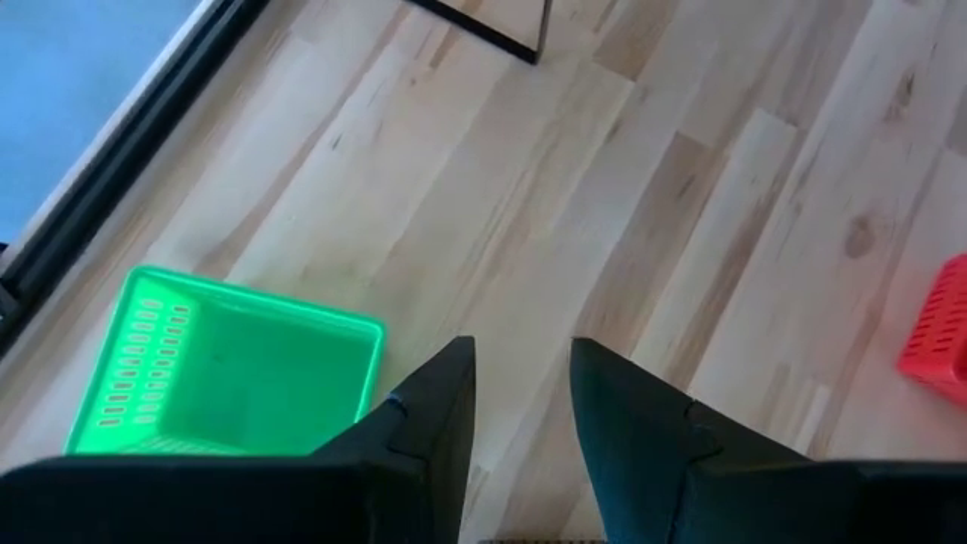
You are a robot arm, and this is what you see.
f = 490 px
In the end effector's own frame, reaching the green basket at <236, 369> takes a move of 17.7 centimeters to the left, 11.3 centimeters down and 18.5 centimeters forward.
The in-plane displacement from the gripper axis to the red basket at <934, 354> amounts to 26.6 centimeters to the right and 9.2 centimeters down.
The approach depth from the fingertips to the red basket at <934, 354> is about 17.0 centimeters.
